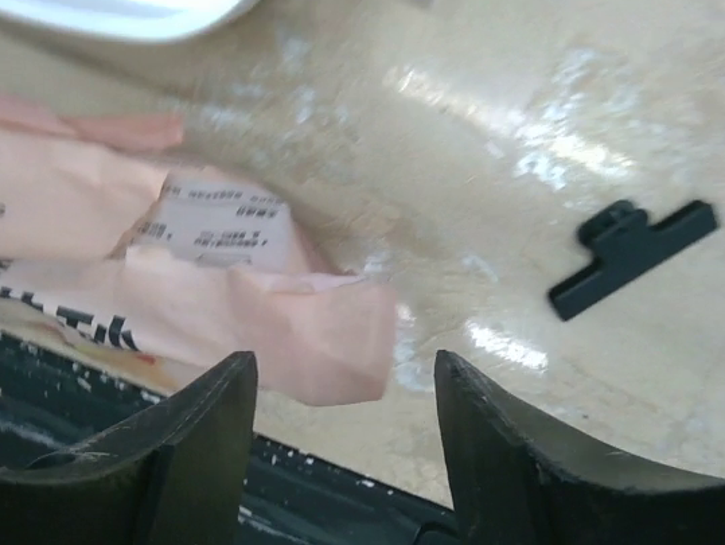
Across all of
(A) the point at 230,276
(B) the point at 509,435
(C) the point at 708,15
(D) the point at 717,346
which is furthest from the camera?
(D) the point at 717,346

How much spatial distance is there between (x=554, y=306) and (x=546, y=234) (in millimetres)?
42

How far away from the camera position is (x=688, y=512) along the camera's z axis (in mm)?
43

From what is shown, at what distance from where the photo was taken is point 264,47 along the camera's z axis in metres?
0.31

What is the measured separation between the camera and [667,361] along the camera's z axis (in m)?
0.32

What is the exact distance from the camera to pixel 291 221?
22.8cm

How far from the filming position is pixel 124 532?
0.206 feet

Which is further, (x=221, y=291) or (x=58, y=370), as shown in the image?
(x=58, y=370)

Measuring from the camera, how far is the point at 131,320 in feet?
0.57

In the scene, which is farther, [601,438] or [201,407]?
[601,438]

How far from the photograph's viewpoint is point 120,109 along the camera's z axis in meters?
0.32

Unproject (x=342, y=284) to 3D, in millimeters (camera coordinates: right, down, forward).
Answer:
(-7, 4, 184)

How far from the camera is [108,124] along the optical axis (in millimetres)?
257

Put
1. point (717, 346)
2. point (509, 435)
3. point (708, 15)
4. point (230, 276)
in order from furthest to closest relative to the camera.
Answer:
point (717, 346)
point (708, 15)
point (230, 276)
point (509, 435)

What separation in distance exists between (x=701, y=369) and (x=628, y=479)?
1.026 feet

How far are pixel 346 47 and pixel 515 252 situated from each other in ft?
0.50

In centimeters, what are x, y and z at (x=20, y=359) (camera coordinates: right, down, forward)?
(-23.8, 6.1, 35.7)

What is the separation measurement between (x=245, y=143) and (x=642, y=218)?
231 millimetres

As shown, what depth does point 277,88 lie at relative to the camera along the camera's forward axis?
311 millimetres

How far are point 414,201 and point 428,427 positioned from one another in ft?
0.48

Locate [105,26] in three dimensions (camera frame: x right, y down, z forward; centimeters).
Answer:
(-11.4, -10.9, 23.6)

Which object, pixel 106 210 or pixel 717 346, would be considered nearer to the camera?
pixel 106 210

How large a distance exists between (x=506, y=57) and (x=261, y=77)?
0.14 metres
